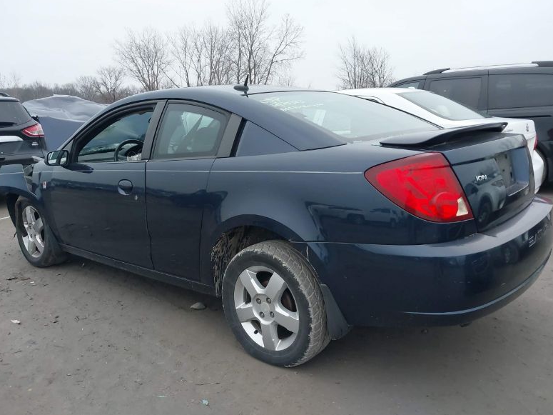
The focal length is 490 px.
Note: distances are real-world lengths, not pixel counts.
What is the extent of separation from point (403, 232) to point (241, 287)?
106cm

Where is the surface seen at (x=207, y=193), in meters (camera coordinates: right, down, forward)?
(-0.40, -0.08, 2.84)

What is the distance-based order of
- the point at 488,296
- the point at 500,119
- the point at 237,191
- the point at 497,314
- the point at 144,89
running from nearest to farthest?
the point at 488,296 → the point at 237,191 → the point at 497,314 → the point at 500,119 → the point at 144,89

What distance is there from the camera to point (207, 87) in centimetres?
328

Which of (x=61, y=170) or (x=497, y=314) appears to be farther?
(x=61, y=170)

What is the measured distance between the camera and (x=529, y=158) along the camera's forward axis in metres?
2.90

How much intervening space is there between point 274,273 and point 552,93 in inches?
234

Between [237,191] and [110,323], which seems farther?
[110,323]

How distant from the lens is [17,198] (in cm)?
477

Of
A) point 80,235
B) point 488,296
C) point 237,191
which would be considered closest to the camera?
point 488,296

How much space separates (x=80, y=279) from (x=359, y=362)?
2654mm

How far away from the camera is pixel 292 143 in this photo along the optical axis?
2.60 meters

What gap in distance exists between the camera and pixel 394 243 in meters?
2.20

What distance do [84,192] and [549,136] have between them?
19.9 feet

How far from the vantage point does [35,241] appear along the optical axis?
4.56 metres

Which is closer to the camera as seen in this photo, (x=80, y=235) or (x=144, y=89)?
(x=80, y=235)

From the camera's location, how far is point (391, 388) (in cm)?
252

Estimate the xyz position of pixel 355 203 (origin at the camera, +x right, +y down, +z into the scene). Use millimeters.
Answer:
(368, -20, 2264)

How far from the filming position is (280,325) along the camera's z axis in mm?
2725

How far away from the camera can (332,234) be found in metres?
2.34

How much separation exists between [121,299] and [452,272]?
2618 mm

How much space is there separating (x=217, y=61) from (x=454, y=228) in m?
34.2

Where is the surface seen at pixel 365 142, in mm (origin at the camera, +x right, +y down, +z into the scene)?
(478, -348, 2611)
